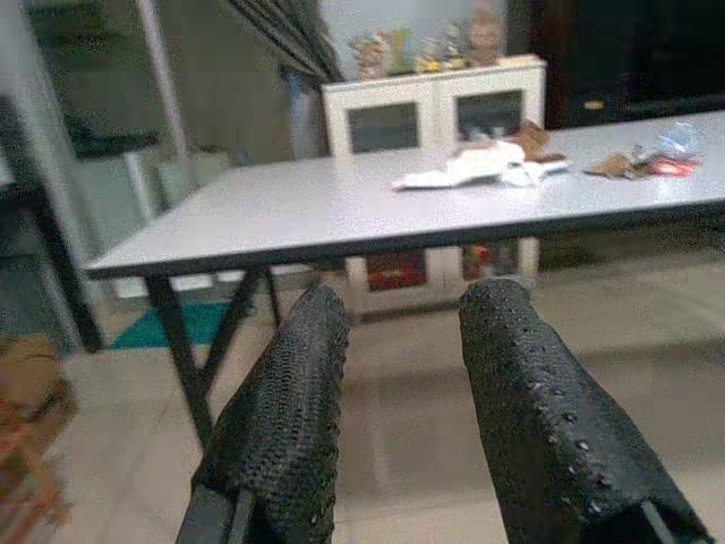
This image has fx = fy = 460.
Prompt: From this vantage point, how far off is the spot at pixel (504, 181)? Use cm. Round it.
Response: The camera is 71 cm from the spot at pixel (504, 181).

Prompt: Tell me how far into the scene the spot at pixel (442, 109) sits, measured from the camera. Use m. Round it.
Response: Estimated at 1.46 m.

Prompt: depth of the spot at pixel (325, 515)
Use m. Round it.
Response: Somewhere near 0.06 m.

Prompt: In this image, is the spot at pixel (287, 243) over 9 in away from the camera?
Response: Yep.

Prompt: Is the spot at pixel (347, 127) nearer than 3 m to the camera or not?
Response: Yep.

